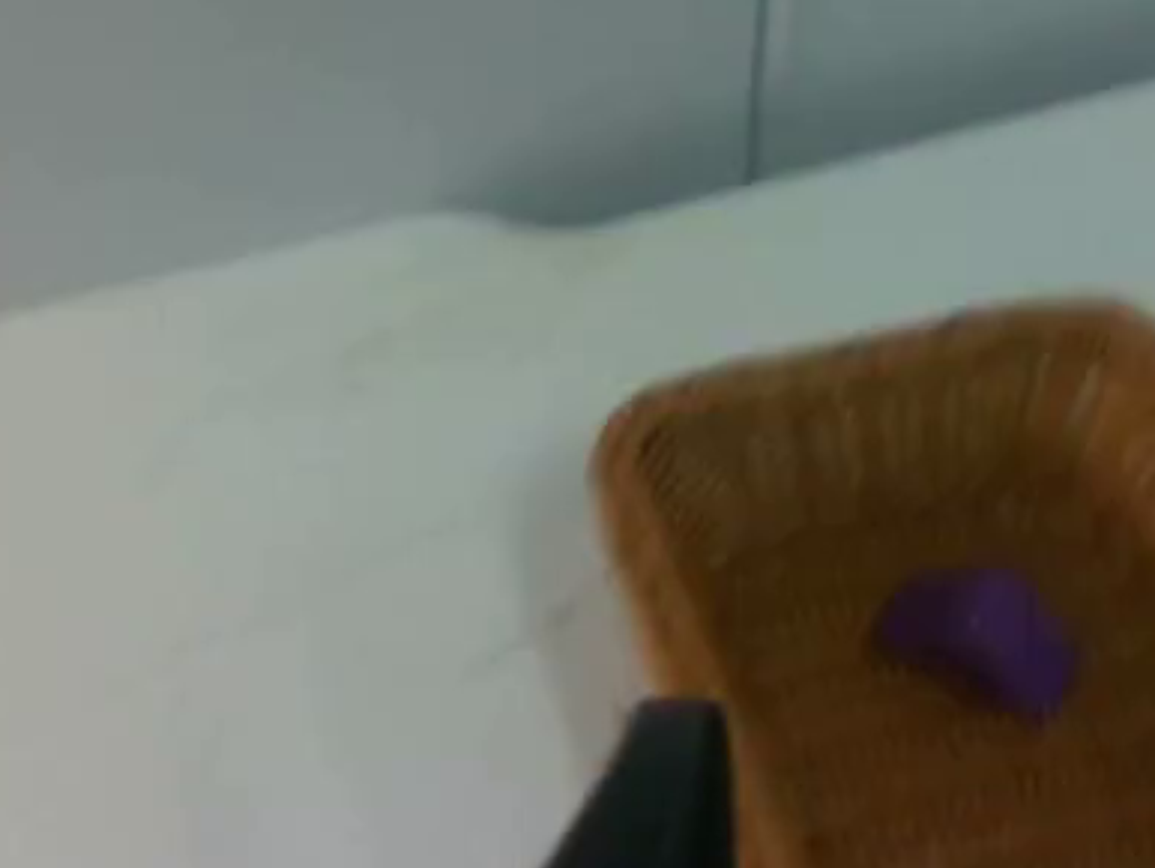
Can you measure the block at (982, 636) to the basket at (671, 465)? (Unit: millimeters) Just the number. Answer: 108
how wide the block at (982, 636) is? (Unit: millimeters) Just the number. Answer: 38
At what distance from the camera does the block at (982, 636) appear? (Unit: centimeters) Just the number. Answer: 54.9
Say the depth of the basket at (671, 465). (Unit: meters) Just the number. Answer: 0.571
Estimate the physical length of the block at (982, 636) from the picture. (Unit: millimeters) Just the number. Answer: 57
